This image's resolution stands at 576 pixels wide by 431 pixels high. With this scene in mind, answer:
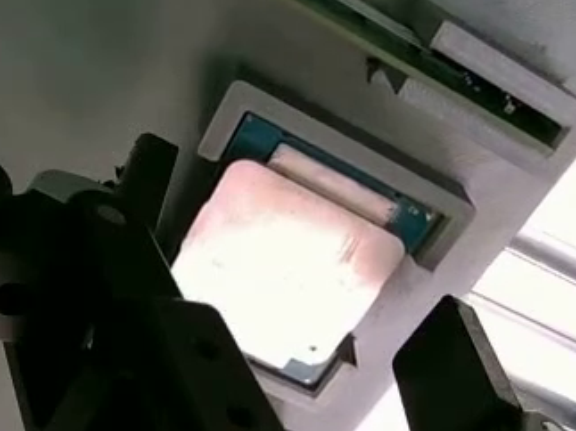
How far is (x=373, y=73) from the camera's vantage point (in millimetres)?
151

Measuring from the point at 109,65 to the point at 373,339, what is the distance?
0.09 m

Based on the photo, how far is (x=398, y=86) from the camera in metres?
0.13

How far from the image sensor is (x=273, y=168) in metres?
0.15

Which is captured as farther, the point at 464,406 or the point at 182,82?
the point at 182,82

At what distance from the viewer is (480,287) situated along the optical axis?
18.1 centimetres

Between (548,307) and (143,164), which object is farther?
(548,307)

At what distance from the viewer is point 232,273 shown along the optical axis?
154 mm

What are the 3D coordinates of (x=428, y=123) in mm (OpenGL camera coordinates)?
(30, 19, -155)

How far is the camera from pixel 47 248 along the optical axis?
11.0 cm

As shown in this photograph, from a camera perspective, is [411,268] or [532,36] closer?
[532,36]

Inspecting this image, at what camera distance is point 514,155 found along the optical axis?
0.428ft

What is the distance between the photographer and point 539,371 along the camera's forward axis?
0.637 feet

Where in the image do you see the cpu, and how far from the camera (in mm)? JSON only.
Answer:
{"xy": [280, 268], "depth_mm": 153}

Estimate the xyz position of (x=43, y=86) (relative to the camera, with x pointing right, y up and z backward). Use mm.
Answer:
(-52, 27, -151)

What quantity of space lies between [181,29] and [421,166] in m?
0.06

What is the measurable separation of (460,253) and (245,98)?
0.07 m
